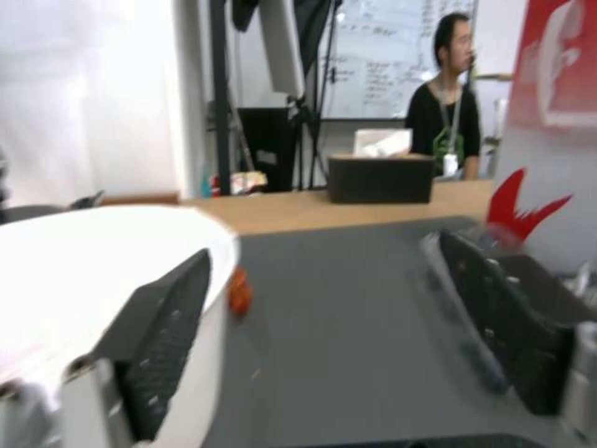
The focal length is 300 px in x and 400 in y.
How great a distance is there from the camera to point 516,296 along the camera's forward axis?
81mm

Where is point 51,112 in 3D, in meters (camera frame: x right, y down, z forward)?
(-0.489, -0.170, 0.595)

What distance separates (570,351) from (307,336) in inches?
9.49

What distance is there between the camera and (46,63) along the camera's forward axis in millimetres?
574

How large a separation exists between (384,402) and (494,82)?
130.20 inches

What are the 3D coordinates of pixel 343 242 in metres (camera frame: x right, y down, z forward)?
(0.074, 0.019, 0.492)

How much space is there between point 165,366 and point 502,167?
53.2cm

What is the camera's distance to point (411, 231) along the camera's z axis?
539 millimetres

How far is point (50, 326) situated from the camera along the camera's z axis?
0.853 feet

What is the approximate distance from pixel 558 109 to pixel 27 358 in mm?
589

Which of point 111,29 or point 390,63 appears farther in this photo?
point 390,63

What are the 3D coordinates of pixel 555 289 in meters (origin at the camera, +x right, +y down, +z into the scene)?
(0.069, 0.013, 0.081)

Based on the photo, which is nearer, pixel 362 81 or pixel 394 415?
pixel 394 415

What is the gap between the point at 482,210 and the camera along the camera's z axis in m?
0.642

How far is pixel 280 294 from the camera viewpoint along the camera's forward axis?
359mm

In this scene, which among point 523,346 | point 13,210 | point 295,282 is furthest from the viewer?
point 13,210

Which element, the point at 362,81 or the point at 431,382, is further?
the point at 362,81

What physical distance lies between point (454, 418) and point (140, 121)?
2.058 feet

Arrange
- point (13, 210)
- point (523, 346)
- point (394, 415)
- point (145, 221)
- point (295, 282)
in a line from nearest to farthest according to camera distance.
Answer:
point (523, 346) < point (394, 415) < point (145, 221) < point (295, 282) < point (13, 210)

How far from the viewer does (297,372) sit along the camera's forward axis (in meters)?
0.258

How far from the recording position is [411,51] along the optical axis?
2.615m

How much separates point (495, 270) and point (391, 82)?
9.189 feet

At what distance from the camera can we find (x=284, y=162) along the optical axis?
2489 millimetres
